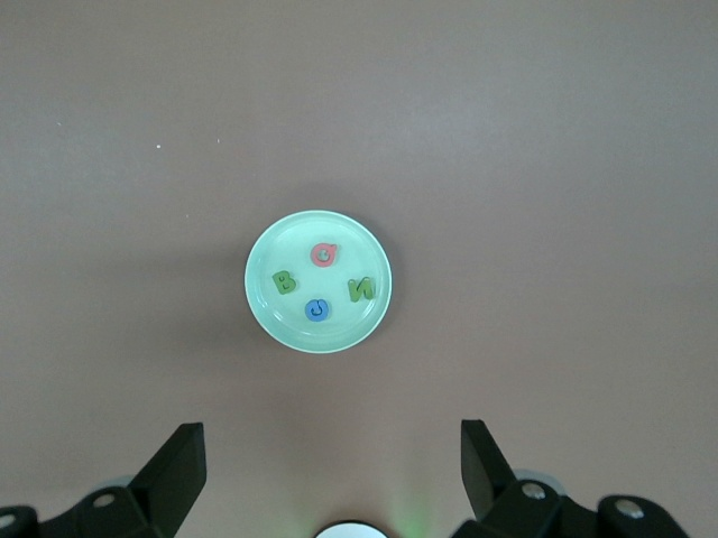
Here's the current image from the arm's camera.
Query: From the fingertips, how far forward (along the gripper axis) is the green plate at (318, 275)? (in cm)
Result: 44.4 centimeters
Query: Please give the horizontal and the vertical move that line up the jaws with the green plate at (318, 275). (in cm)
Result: left: 4.5 centimeters, up: 0.2 centimeters
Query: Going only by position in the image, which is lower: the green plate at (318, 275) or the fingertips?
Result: the fingertips
